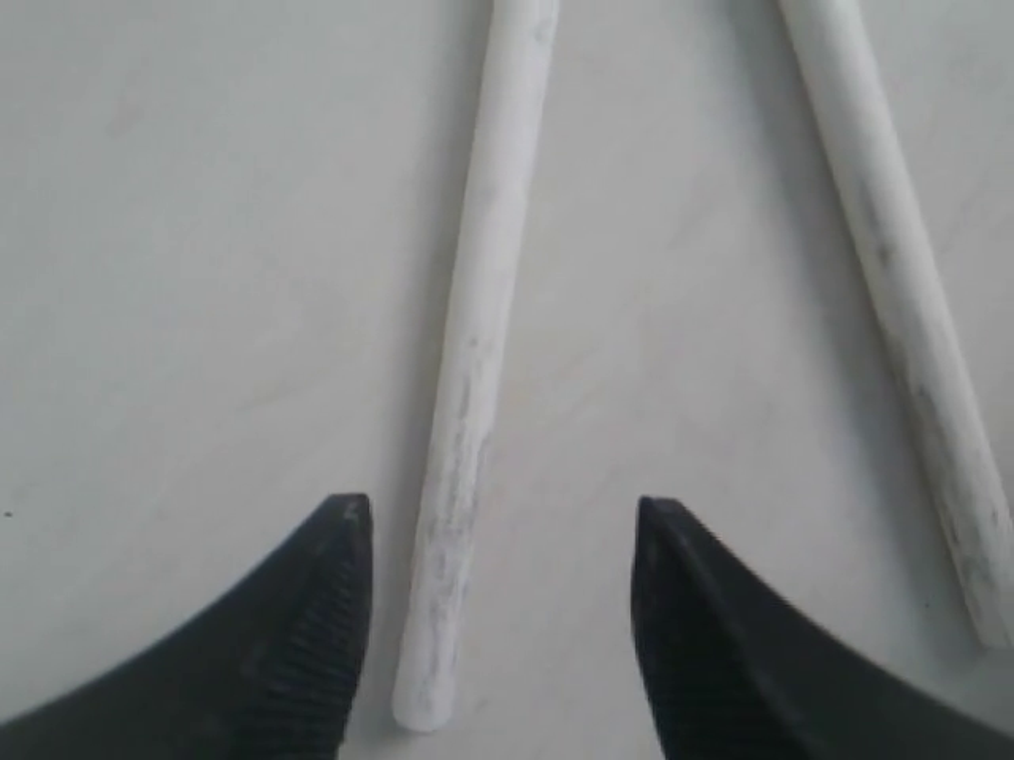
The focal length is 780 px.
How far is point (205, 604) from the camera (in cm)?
18.3
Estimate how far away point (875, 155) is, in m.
0.180
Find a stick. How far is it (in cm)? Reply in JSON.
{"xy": [826, 27], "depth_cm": 17.8}
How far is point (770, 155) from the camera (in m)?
0.180
